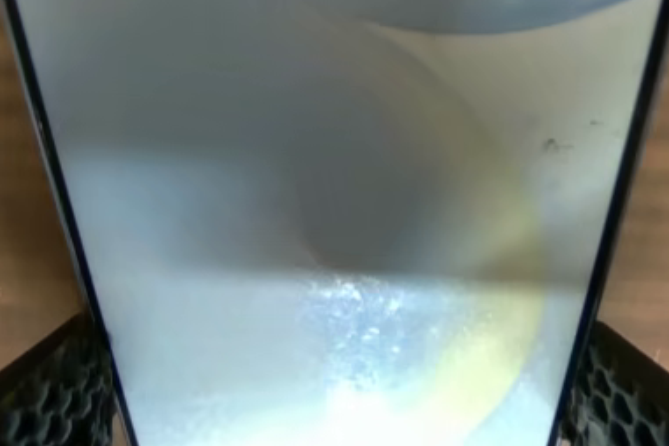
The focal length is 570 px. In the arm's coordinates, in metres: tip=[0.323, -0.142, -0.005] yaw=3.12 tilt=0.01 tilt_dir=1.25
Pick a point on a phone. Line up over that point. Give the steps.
Phone: pixel (341, 16)
Where the gripper would land: (346, 348)
Error right in the image: about -0.001 m
Error up in the image: about 0.057 m
Image right, in the arm's axes = (cos(yaw), sin(yaw)) = (cos(3.12), sin(3.12)) = (-1.000, 0.022)
Image up, in the arm's axes = (-sin(yaw), cos(yaw)) = (-0.022, -1.000)
Move = error right * image right + error up * image up = -0.001 * (-1.000, 0.022) + 0.057 * (-0.022, -1.000) = (0.000, -0.057) m
Target = tip + move = (0.323, -0.142) + (0.000, -0.057) = (0.323, -0.199) m
Distance to move = sqrt(0.000^2 + (-0.057)^2) = 0.057 m
Lined up before moving (within 0.02 m)? 0.057 >= 0.02, so no
